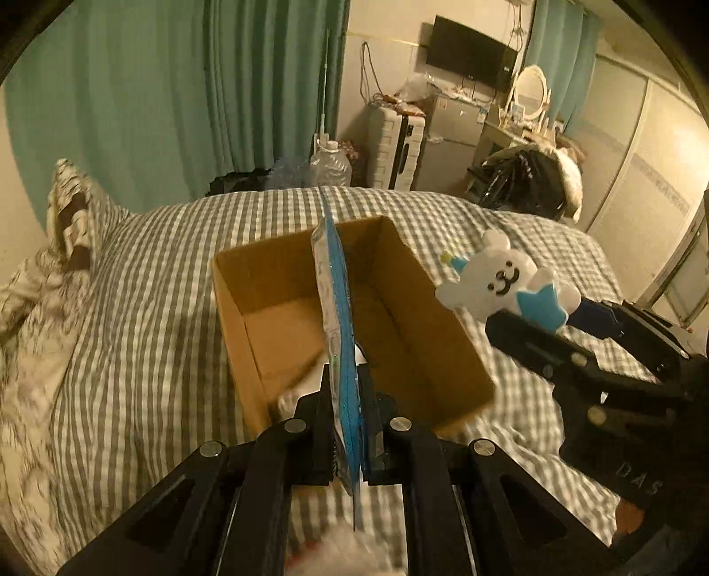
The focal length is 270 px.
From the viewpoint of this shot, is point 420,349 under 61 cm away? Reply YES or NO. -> YES
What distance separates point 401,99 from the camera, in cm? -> 148.6
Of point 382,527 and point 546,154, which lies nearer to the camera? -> point 382,527
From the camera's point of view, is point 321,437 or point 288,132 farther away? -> point 288,132
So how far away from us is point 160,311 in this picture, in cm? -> 30.3
